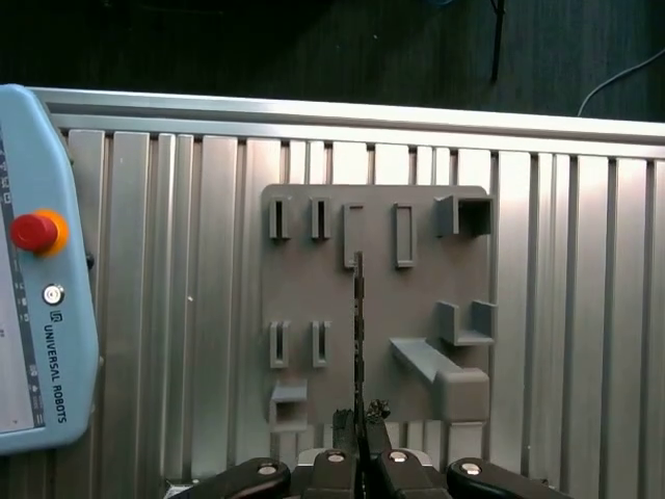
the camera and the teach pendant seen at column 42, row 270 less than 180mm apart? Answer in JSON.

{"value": false}

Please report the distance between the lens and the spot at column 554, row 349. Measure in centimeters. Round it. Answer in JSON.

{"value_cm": 39}

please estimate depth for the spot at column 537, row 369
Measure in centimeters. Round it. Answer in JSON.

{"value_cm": 39}

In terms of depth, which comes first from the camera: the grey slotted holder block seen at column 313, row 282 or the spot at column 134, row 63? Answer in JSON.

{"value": "grey slotted holder block seen at column 313, row 282"}

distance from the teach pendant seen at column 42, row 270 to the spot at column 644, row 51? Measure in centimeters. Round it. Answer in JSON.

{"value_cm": 170}

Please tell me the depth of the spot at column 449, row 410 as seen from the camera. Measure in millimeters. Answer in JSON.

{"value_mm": 238}

